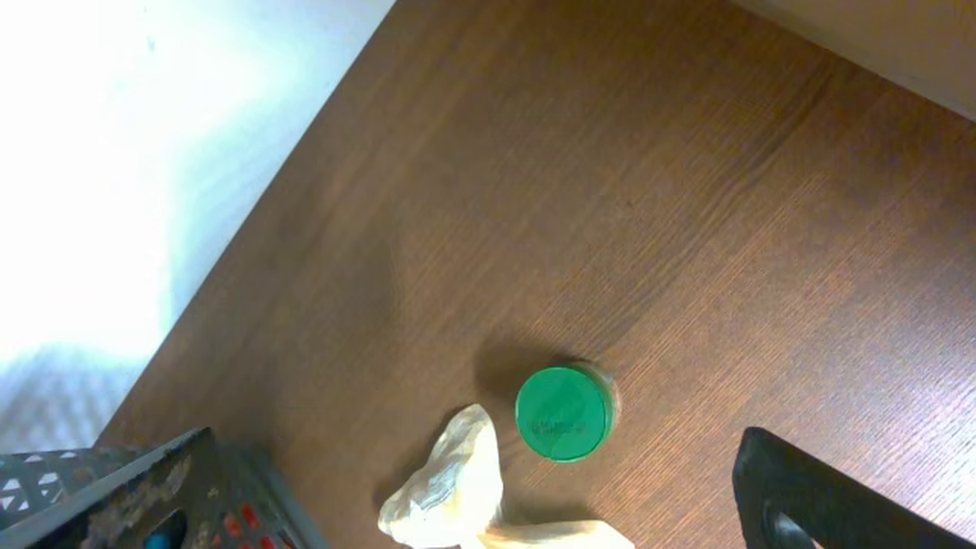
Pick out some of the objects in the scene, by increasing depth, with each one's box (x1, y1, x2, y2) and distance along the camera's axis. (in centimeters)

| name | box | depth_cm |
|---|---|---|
| green-capped jar | [515, 363, 621, 464] | 34.3 |
| white plastic bag | [378, 404, 633, 549] | 38.4 |

